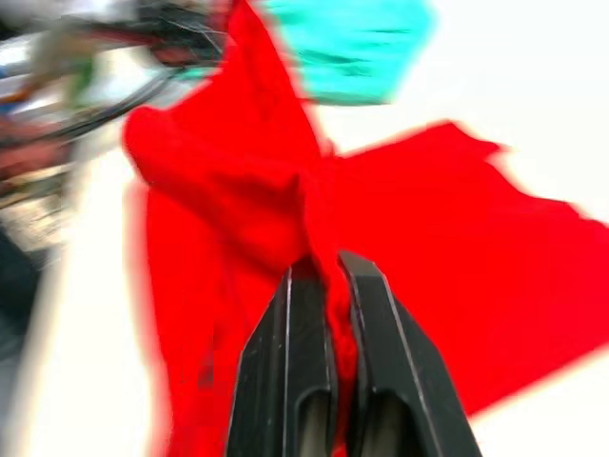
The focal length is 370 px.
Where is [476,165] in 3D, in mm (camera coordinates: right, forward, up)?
(120, 260, 43)

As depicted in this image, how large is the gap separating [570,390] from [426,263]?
0.280 ft

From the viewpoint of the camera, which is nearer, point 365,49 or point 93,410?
point 93,410

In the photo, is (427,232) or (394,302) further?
(427,232)

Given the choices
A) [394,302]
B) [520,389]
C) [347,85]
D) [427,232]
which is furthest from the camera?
[347,85]

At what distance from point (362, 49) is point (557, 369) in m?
0.368

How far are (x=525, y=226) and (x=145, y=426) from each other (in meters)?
0.238

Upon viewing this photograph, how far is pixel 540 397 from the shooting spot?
0.159 m

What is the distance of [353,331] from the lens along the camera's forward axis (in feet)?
0.207

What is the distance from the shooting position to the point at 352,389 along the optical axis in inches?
2.38

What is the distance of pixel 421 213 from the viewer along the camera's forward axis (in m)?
0.238

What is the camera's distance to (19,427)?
0.647 ft

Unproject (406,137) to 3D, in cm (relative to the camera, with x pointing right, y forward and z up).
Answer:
(8.2, 30.0, 7.1)

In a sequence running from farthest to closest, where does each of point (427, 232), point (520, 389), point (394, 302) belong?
point (427, 232), point (520, 389), point (394, 302)

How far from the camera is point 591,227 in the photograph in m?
0.210

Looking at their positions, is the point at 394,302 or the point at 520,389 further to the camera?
the point at 520,389

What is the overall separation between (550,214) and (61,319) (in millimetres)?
319

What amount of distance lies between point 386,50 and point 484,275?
0.993 feet

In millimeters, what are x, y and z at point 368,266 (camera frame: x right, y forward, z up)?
(13, 76, -8)

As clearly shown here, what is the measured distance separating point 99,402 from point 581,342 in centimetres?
24.9

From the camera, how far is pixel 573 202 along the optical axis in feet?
0.768

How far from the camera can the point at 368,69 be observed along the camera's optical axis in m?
0.386

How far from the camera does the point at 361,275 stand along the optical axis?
7.2 centimetres
